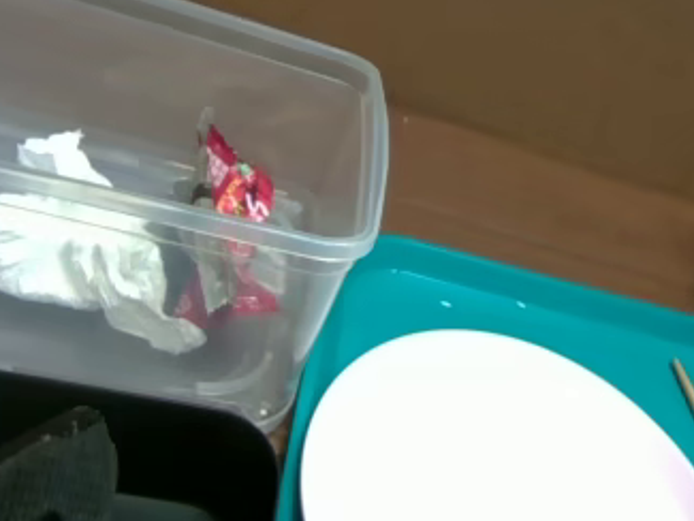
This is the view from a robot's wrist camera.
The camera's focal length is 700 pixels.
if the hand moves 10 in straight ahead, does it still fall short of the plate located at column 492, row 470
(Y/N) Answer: N
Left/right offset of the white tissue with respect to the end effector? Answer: Left by 6.2 in
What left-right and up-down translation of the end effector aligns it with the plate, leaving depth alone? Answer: Right by 0.8 in, down by 6.5 in
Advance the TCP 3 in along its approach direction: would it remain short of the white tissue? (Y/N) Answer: Y
